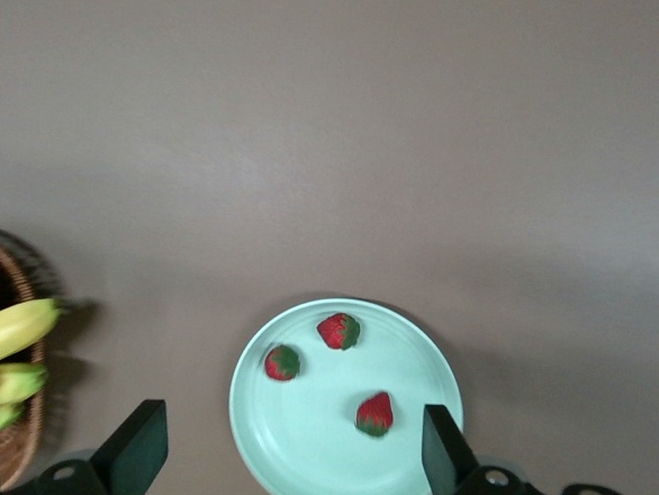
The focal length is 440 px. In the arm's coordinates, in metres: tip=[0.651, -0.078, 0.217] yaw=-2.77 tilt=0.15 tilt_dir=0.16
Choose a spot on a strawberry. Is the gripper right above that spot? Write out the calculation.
Strawberry: at (337, 329)
Where the gripper would land: (347, 325)
Error right in the picture ≈ -0.007 m
Error up in the picture ≈ -0.002 m
Picture right, in the arm's axes = (cos(yaw), sin(yaw)) = (cos(-2.77), sin(-2.77)) = (-0.932, -0.363)
Picture up, in the arm's axes = (-sin(yaw), cos(yaw)) = (0.363, -0.932)
Move = error right × picture right + error up × picture up = -0.007 × (-0.932, -0.363) + (-0.002) × (0.363, -0.932) = (0.006, 0.004) m
Target = tip + move = (0.651, -0.078) + (0.006, 0.004) = (0.657, -0.074) m
Length of the move = √(0.006² + 0.004²) = 0.007 m
Lined up (within 0.02 m)? 0.007 < 0.02, so yes
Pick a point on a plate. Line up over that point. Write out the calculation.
Plate: at (337, 475)
Where the gripper would land: (347, 325)
Error right in the picture ≈ -0.013 m
Error up in the picture ≈ -0.142 m
Picture right, in the arm's axes = (cos(yaw), sin(yaw)) = (cos(-2.77), sin(-2.77)) = (-0.932, -0.363)
Picture up, in the arm's axes = (-sin(yaw), cos(yaw)) = (0.363, -0.932)
Move = error right × picture right + error up × picture up = -0.013 × (-0.932, -0.363) + (-0.142) × (0.363, -0.932) = (-0.039, 0.137) m
Target = tip + move = (0.651, -0.078) + (-0.039, 0.137) = (0.612, 0.059) m
Length of the move = √((-0.039)² + 0.137²) = 0.142 m
Lined up to begin with (within 0.02 m)? 0.142 ≥ 0.02, so no
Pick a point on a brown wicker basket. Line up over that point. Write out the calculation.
Brown wicker basket: at (0, 455)
Where the gripper would land: (347, 325)
Error right in the picture ≈ -0.364 m
Error up in the picture ≈ -0.143 m
Picture right, in the arm's axes = (cos(yaw), sin(yaw)) = (cos(-2.77), sin(-2.77)) = (-0.932, -0.363)
Picture up, in the arm's axes = (-sin(yaw), cos(yaw)) = (0.363, -0.932)
Move = error right × picture right + error up × picture up = -0.364 × (-0.932, -0.363) + (-0.143) × (0.363, -0.932) = (0.287, 0.265) m
Target = tip + move = (0.651, -0.078) + (0.287, 0.265) = (0.938, 0.187) m
Length of the move = √(0.287² + 0.265²) = 0.391 m
Lined up to begin with (within 0.02 m)? 0.391 ≥ 0.02, so no
